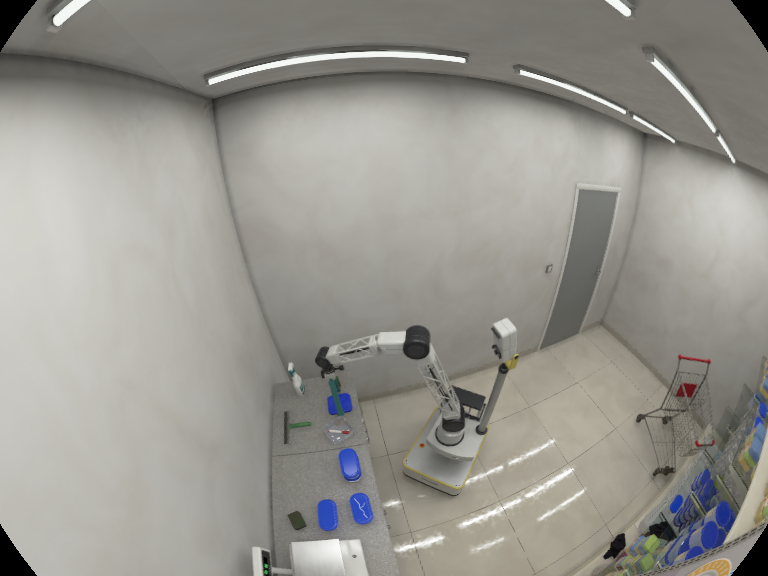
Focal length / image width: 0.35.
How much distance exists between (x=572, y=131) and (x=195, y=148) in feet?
8.91

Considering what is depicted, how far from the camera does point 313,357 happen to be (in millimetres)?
2206

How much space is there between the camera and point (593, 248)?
2381 mm

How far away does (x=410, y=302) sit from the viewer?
84.36 inches

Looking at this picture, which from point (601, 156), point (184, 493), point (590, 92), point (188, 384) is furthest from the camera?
point (601, 156)

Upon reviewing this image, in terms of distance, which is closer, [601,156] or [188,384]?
[188,384]

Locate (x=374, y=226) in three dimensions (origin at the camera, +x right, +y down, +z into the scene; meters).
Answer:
(-0.063, -0.407, 1.768)

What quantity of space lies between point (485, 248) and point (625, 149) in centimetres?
217.9

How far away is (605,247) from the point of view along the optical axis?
2432 millimetres

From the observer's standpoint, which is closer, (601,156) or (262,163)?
(262,163)

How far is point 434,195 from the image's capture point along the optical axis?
1748 mm

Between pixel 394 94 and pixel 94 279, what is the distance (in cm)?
169.1

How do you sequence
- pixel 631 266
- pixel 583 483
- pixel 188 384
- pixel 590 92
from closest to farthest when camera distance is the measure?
pixel 188 384, pixel 590 92, pixel 583 483, pixel 631 266

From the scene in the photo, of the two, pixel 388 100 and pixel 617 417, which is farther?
pixel 617 417

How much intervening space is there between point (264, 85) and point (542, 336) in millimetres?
3550

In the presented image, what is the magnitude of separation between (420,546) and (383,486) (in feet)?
2.02

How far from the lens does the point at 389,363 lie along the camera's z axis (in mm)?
2437

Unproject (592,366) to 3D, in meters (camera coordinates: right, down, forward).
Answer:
(2.589, 0.975, 2.582)

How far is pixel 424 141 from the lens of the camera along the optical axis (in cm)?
154.8

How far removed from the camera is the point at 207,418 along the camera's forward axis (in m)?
0.81

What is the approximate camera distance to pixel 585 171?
1.89m

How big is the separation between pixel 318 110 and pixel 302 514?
2.21 m

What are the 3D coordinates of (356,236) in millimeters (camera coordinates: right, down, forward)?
(-182, -342, 1775)
